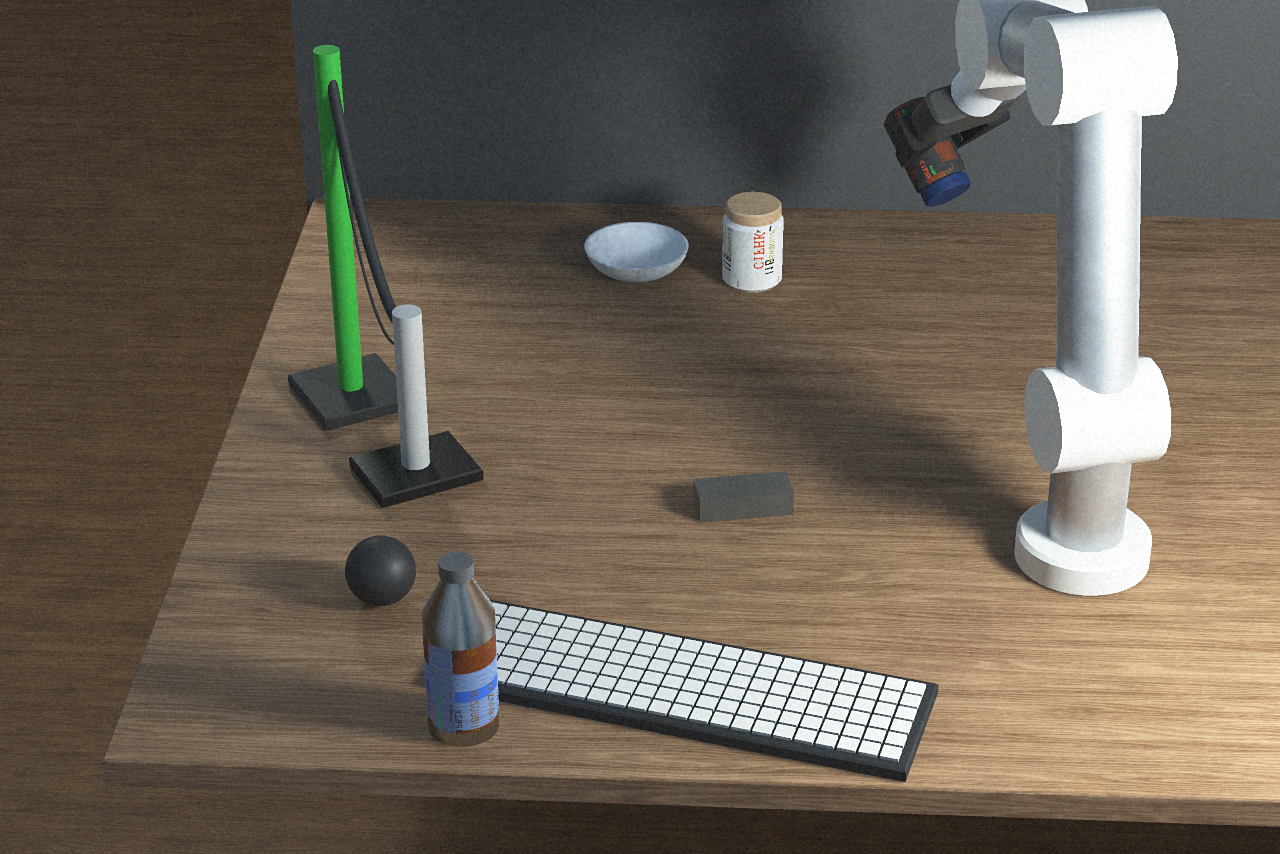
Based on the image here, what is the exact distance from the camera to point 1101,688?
2.29 meters

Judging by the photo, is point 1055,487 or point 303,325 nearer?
point 1055,487

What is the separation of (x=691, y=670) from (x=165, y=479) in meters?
1.78

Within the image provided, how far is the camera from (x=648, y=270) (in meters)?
2.90

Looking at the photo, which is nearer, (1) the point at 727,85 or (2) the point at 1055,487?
(2) the point at 1055,487

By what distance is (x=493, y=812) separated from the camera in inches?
126.61

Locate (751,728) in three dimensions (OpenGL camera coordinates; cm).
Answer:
(9.7, -26.3, -221.6)

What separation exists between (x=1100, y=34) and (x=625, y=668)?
27.66 inches

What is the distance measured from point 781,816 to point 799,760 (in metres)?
1.03

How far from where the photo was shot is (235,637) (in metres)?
2.36

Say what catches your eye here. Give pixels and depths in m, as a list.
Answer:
- ball (380, 570): 2.357 m
- bottle (460, 656): 2.167 m

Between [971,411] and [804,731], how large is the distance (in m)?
0.60

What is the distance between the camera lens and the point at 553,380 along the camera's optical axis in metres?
2.76

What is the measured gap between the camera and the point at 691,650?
7.574 ft

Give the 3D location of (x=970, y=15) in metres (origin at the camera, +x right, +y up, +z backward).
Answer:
(0.327, 0.407, -2.511)

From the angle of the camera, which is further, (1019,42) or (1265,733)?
(1019,42)

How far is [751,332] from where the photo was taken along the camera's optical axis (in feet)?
9.33

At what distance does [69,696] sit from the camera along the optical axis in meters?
3.42
